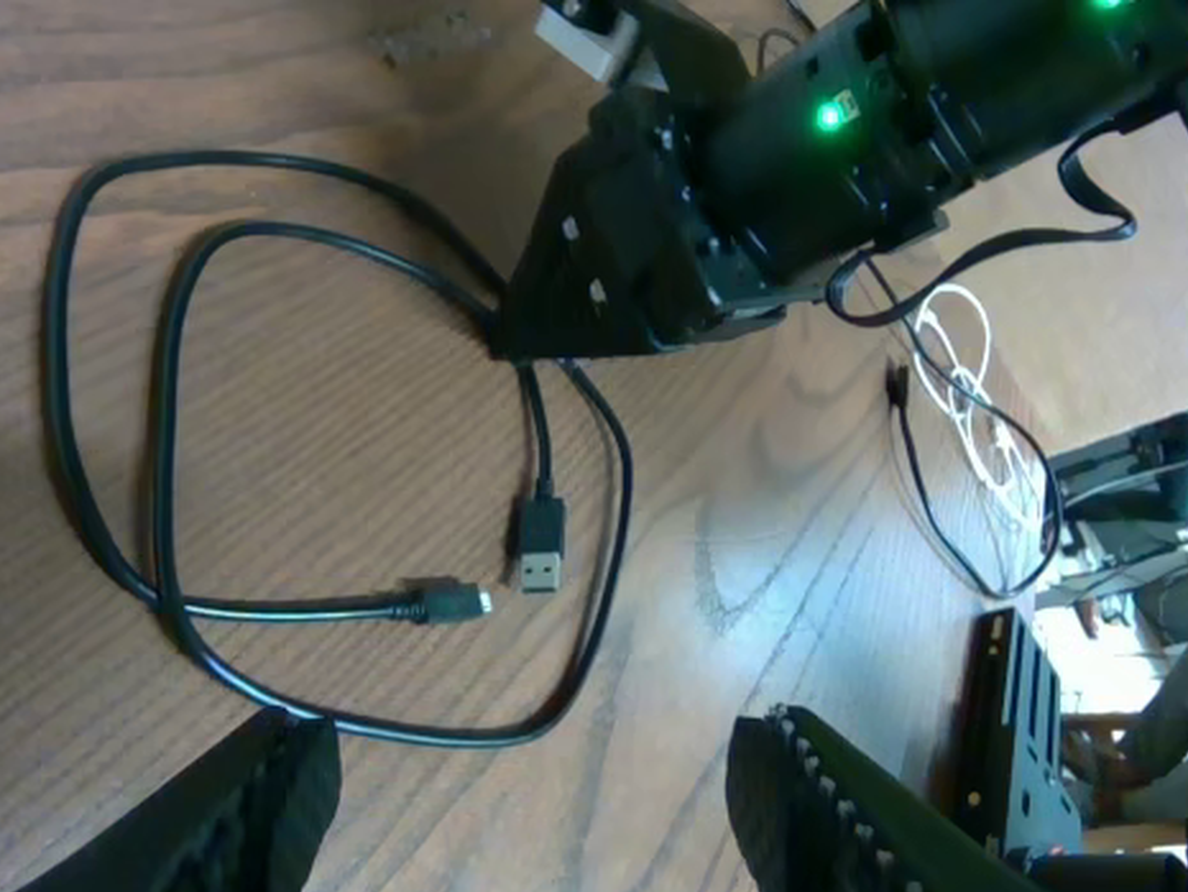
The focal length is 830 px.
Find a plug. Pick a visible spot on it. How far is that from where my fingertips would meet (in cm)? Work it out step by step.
Where the fingertips would meet: at (529, 755), depth ≈ 9.5 cm
Plug: at (540, 520), depth ≈ 27.6 cm
Forward = object depth - fingertip depth = 27.6 - 9.5 = 18.1 cm
Right of the fingertips ≈ 0.2 cm
Down from the fingertips ≈ -1.4 cm
Total distance = √(forward² + right² + down²) = √(18.1² + 0.2² + (-1.4)²) = 18.2 cm
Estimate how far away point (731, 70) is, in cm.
26.9
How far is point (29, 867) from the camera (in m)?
0.16
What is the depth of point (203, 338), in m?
0.23
